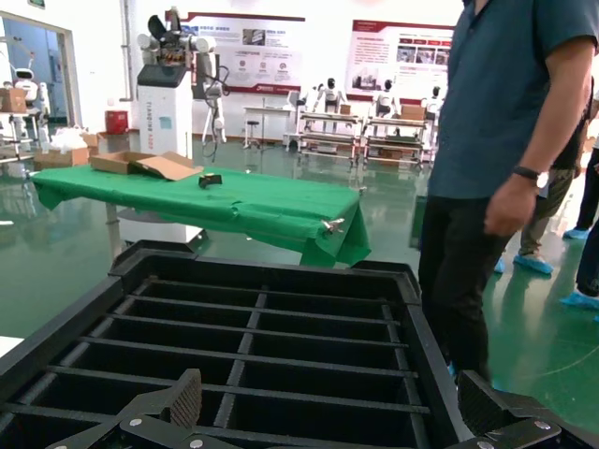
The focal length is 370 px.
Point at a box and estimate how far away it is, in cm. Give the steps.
Pixel: (13, 103)
Opposite edges: (13, 88), (13, 112)
Apparent size = 112 - 88 = 24 px
Real size ~ 25.8 cm
Distance = focal length * real size / apparent size = 370 * 25.8 / 24 = 397.8 cm
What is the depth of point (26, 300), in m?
1.849
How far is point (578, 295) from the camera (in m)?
2.150
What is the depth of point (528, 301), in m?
2.140
